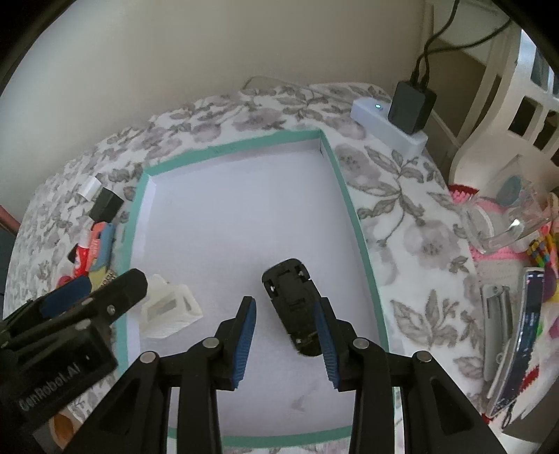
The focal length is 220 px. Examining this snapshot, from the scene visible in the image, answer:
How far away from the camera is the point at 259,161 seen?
0.237m

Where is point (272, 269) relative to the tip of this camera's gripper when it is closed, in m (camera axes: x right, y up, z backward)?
(-0.009, 0.019, -0.033)

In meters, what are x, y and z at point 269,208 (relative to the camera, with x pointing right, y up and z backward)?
(-0.014, 0.038, -0.211)

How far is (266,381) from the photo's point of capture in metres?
0.149

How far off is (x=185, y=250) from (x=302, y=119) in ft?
0.777

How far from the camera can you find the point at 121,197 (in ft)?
0.833

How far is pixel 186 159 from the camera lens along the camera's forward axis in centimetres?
22.6

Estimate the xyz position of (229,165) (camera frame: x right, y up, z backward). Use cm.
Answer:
(-6.4, 9.7, -23.9)

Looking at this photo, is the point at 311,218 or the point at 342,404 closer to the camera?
the point at 342,404

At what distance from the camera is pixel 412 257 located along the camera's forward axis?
18.1 cm

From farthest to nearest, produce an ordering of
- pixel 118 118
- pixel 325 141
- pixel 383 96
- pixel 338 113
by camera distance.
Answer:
pixel 118 118 > pixel 383 96 > pixel 338 113 > pixel 325 141

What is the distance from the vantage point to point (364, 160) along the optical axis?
0.233 metres

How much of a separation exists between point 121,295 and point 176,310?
0.069 meters

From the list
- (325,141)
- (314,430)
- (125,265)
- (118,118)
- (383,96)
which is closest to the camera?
(314,430)

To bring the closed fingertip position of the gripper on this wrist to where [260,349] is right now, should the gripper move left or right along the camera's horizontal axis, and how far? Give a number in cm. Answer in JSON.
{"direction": "left", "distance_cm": 2.0}

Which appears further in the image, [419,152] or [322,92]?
[322,92]

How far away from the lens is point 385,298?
169 millimetres

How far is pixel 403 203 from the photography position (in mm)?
205

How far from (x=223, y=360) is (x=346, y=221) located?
16.2 cm

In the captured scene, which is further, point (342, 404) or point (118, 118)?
point (118, 118)

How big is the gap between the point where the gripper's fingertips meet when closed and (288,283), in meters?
0.028

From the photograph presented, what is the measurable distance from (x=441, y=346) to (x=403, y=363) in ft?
0.432

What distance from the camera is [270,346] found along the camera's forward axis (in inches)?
6.32

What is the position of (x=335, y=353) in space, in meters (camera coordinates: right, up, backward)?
(0.020, -0.041, -0.072)

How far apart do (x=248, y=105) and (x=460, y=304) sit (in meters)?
0.405

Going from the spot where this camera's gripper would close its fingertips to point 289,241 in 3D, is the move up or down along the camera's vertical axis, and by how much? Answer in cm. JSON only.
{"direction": "up", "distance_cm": 4.1}

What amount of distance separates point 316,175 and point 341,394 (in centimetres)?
21.4
